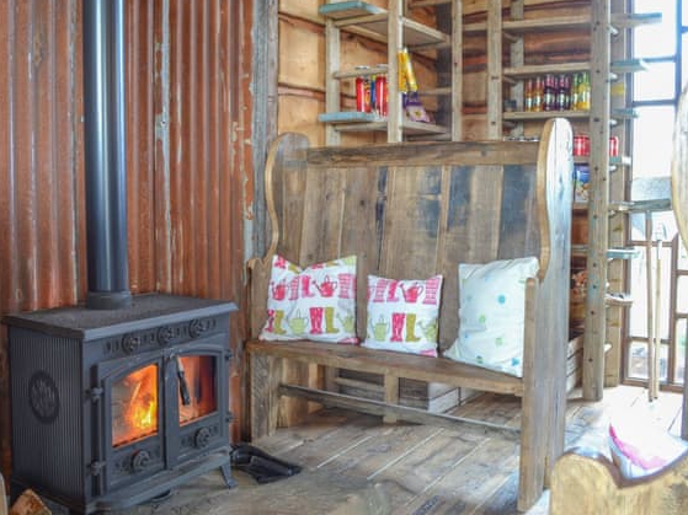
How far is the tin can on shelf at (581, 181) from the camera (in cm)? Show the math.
Edge pixels: (581, 165), (581, 203)
True span ≈ 23.3 cm
Span in pixels = 203 - 165 = 38 px
Focal length ≈ 710 px
Distance from the camera = focal length · true span / span in pixels = 710 · 23.3 / 38 = 435.3 cm
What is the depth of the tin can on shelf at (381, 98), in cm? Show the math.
Edge pixels: (381, 75), (381, 116)
True span ≈ 23.1 cm
Span in pixels = 116 - 75 = 41 px
Distance from the camera = focal length · true span / span in pixels = 710 · 23.1 / 41 = 400.0 cm
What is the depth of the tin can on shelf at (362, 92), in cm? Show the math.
Edge pixels: (361, 77), (363, 112)
True span ≈ 19.8 cm
Span in pixels = √((363 - 361)² + (112 - 77)²) = 35 px
Distance from the camera = focal length · true span / span in pixels = 710 · 19.8 / 35 = 401.7 cm
